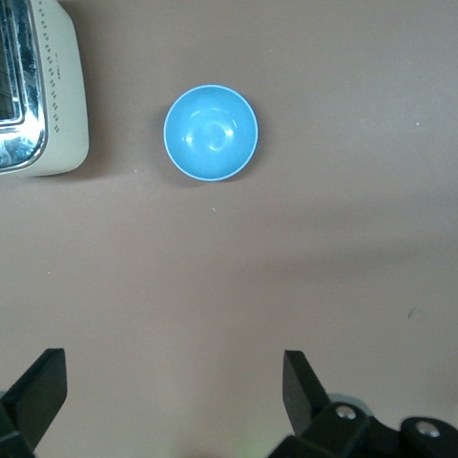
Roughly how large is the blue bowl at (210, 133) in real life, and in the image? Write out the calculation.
True span ≈ 13.7 cm
Edges: (210, 85), (210, 180)
Span in pixels = 180 - 85 = 95 px
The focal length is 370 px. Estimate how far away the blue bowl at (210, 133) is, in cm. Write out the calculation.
Distance = focal length × true span / span in pixels = 370 × 13.7 / 95 = 53.4 cm
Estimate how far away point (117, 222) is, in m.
0.600
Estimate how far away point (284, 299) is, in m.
0.610
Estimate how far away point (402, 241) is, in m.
0.591
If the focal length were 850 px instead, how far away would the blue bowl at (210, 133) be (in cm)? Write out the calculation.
Distance = focal length × true span / span in pixels = 850 × 13.7 / 95 = 122.6 cm
